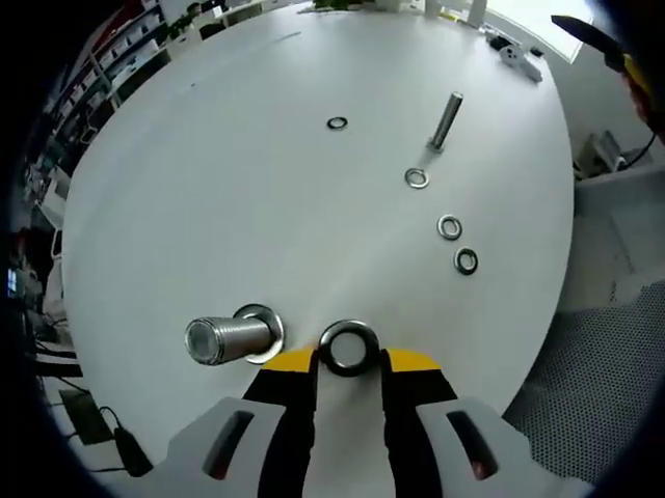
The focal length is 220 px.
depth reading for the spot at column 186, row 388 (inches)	4.5
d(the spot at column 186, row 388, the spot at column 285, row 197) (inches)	6.9
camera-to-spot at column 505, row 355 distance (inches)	4.7
